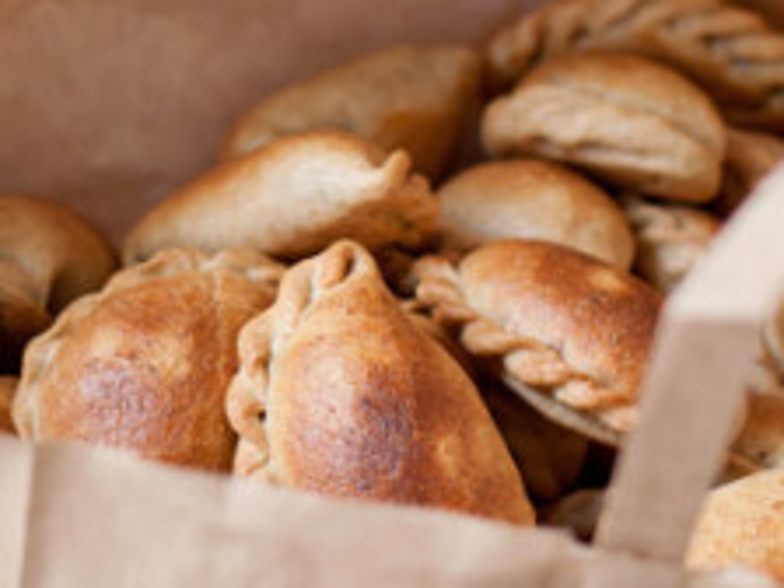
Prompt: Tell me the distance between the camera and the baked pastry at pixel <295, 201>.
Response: about 87.0 centimeters

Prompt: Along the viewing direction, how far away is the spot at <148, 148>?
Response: about 98.9 centimeters

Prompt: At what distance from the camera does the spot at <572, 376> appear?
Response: about 80.0 centimeters

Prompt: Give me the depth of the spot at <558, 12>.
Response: about 97.2 centimeters

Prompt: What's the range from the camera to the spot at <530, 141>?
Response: about 93.0 centimeters

